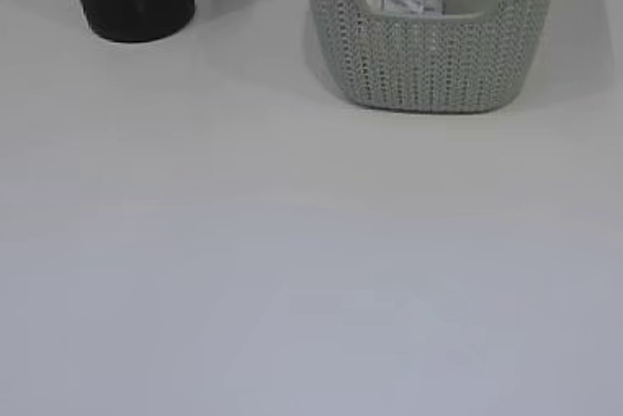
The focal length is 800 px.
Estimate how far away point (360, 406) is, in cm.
38.4
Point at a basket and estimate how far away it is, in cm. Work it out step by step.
Pixel: (430, 49)
Edge pixels: (318, 36), (540, 36)
Span in the image = 540 - 318 = 222 px
Real span: about 13.6 cm
Distance from the camera = focal length * real span / span in the image = 800 * 13.6 / 222 = 49.0 cm
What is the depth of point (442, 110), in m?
0.523
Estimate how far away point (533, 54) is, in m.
0.506
